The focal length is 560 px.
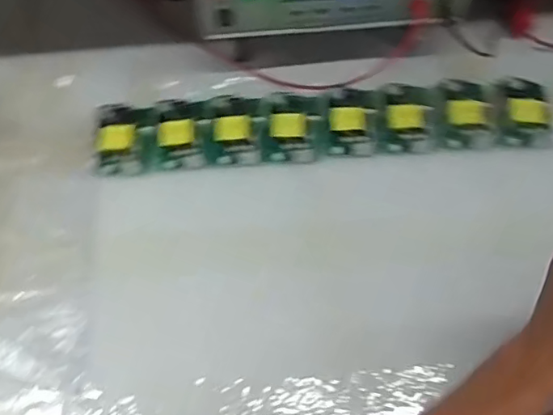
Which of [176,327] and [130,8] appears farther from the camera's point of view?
[130,8]

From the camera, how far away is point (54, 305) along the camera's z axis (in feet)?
1.764

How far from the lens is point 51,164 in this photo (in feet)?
1.979

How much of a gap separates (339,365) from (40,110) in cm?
42.7

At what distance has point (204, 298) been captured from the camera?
0.562 meters

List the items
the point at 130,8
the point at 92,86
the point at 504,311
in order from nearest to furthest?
the point at 504,311, the point at 92,86, the point at 130,8

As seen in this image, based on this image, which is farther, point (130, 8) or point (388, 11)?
point (130, 8)

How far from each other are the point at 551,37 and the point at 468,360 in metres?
0.373

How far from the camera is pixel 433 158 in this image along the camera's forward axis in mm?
577

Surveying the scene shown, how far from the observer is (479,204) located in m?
0.561

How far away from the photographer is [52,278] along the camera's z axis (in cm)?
54.8

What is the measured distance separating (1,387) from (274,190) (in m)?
0.311

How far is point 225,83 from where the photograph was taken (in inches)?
25.87

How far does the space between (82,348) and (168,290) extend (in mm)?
96

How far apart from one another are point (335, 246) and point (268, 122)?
0.146 meters

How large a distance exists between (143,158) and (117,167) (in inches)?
1.14

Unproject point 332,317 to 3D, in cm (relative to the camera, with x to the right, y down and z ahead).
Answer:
(5.7, 11.1, 56.3)

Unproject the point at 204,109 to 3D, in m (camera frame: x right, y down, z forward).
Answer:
(-0.077, -0.105, 0.599)

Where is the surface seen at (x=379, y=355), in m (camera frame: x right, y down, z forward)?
(0.102, 0.147, 0.555)

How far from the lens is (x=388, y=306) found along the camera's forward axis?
0.560 meters

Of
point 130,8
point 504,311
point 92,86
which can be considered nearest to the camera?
point 504,311

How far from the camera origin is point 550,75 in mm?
622
